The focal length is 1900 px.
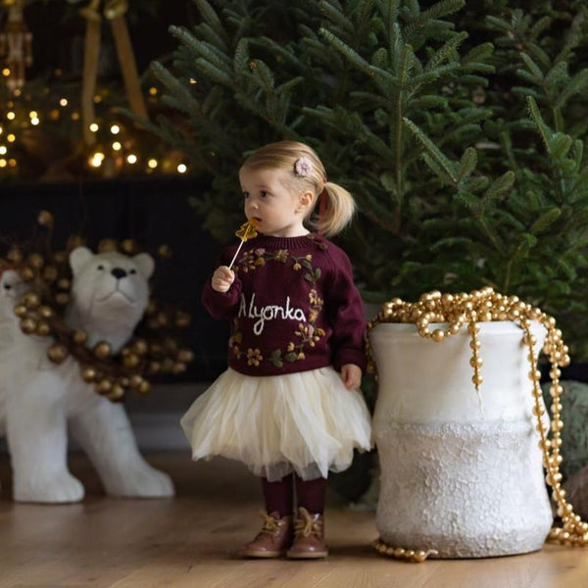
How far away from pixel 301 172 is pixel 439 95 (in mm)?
548

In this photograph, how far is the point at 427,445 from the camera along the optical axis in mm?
3311

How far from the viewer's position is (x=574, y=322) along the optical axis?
4208 millimetres

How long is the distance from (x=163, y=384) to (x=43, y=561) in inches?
98.8

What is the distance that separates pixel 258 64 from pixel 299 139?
0.28 m

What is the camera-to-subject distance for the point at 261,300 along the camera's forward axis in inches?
134

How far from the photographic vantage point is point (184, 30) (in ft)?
12.1

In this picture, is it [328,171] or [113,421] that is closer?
[328,171]

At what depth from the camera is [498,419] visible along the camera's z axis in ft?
10.8

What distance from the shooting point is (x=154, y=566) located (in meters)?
3.25

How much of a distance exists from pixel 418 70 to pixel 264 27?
655 millimetres

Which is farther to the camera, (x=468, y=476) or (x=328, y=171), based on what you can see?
(x=328, y=171)

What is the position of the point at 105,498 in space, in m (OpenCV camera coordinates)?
(-0.45, 0.48, 4.49)

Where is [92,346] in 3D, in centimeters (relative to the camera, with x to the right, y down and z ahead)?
(-48, 13, 454)

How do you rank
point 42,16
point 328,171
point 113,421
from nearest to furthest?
1. point 328,171
2. point 113,421
3. point 42,16

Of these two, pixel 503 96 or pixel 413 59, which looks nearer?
pixel 413 59

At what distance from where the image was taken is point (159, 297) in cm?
548

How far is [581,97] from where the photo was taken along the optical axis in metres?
3.94

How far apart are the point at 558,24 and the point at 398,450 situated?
1226 mm

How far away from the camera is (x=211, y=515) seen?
4102 millimetres

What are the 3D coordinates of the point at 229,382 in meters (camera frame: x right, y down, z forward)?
(-0.12, 0.16, 3.41)

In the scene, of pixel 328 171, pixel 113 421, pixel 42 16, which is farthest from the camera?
pixel 42 16

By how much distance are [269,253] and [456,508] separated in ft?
1.88
